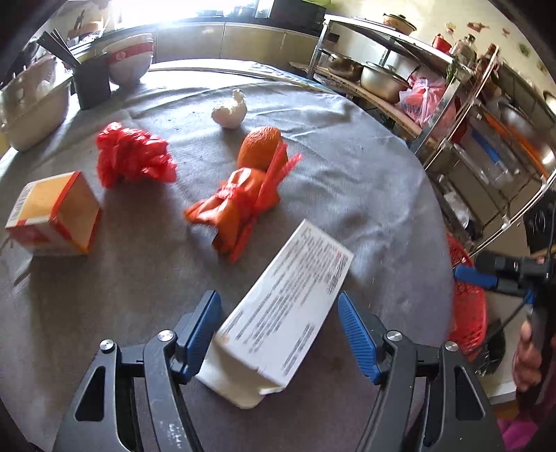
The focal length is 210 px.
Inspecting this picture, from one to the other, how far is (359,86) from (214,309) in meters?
0.97

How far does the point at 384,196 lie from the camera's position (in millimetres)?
221

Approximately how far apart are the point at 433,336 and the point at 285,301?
5.97 inches

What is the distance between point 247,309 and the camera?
0.10 m

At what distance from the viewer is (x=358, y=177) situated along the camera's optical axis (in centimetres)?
22.9

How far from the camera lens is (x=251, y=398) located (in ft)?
0.29

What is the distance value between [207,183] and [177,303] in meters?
0.10

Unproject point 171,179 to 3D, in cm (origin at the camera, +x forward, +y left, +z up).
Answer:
(14.9, 8.4, 4.7)

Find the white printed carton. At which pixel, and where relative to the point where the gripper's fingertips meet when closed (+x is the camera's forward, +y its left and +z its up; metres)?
(288,305), offset (-0.019, -0.006, -0.001)

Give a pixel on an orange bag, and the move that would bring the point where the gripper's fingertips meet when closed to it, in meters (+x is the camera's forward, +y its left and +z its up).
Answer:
(232, 208), offset (0.003, 0.028, 0.054)

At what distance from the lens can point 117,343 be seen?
0.09 metres

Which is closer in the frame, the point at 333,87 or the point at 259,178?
the point at 259,178

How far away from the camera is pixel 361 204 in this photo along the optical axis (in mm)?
204

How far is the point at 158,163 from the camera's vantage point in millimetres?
140

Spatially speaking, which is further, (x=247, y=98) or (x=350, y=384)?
(x=247, y=98)

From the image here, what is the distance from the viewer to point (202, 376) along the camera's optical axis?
0.301 feet

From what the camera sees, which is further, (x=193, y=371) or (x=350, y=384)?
(x=350, y=384)

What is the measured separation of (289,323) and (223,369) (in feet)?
0.14

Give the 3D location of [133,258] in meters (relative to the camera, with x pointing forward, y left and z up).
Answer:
(0.124, 0.100, -0.014)
